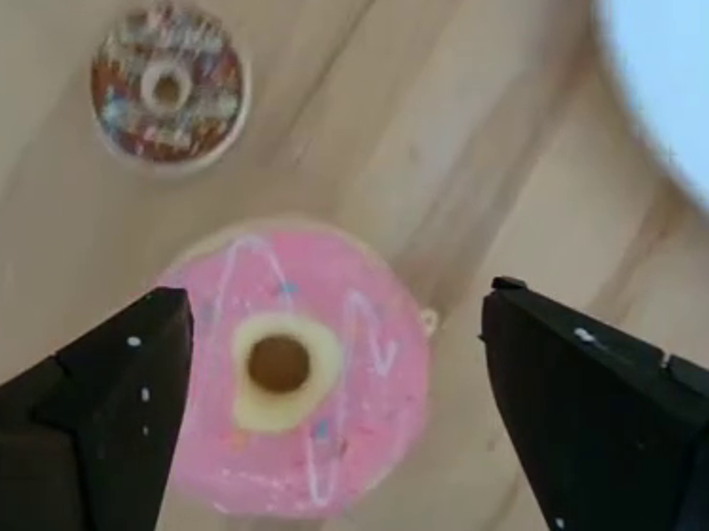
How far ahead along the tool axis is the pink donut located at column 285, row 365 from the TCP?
About 5.1 centimetres.
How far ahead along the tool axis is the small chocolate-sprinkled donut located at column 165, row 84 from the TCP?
About 7.9 centimetres.
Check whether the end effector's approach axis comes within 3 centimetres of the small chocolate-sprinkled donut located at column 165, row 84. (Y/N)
N.
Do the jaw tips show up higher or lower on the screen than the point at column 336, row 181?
Lower.
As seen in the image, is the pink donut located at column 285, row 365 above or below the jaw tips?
Below.
